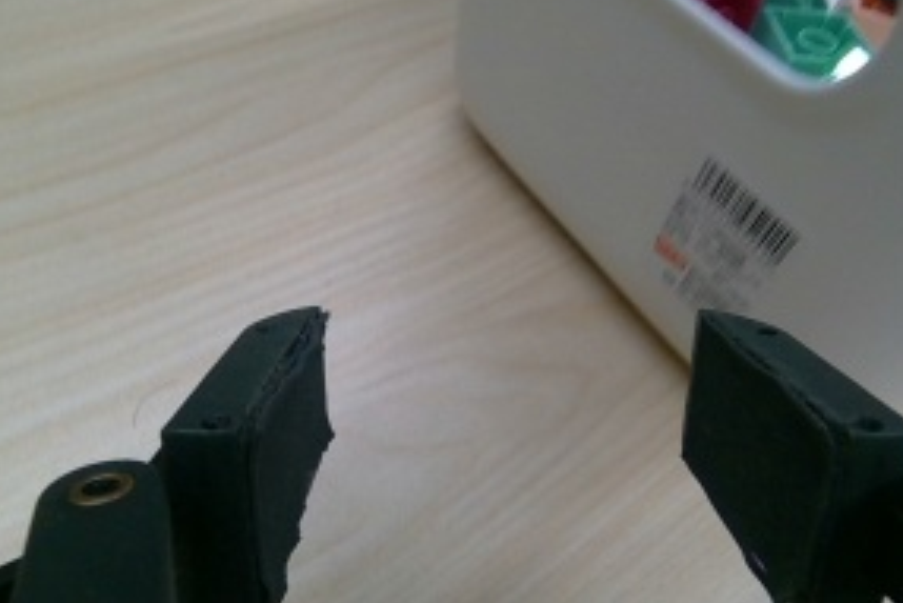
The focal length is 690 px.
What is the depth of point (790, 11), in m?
0.234
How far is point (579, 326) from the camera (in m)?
0.191
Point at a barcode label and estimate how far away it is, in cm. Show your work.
Location: (727, 241)
Opposite edges: (673, 206), (761, 282)
Apparent size = √((761 - 673)² + (282 - 206)²) = 116 px
Real size ≈ 2.5 cm
Depth = focal length × real size / apparent size = 690 × 2.5 / 116 = 14.9 cm
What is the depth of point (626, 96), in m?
0.148
